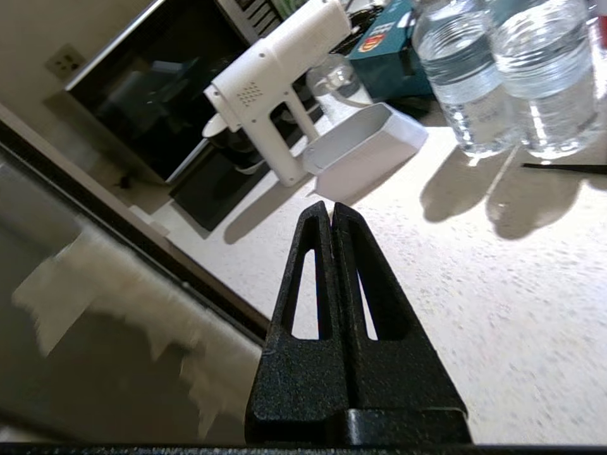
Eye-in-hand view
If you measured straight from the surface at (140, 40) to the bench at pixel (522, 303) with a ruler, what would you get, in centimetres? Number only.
84.2
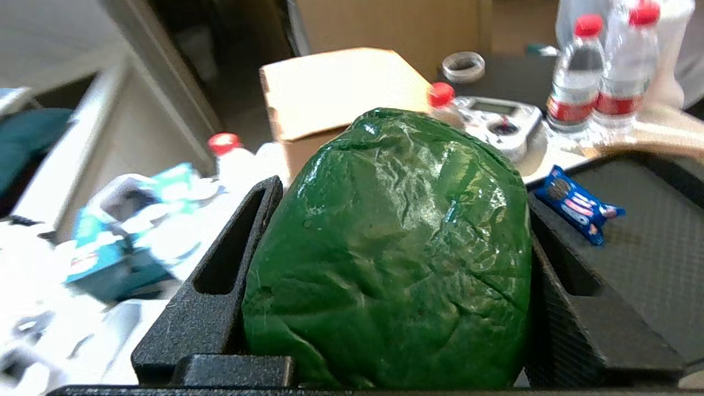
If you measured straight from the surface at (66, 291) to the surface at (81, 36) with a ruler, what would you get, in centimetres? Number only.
190.3
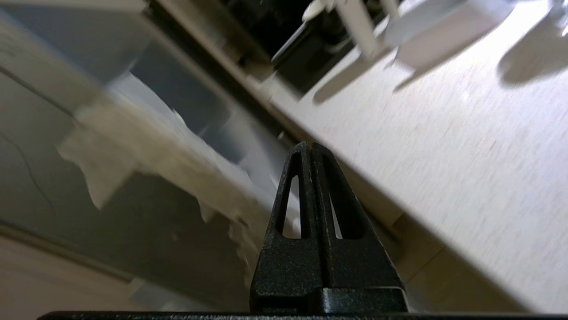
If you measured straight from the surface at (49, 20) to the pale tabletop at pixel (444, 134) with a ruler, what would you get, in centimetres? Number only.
65.9
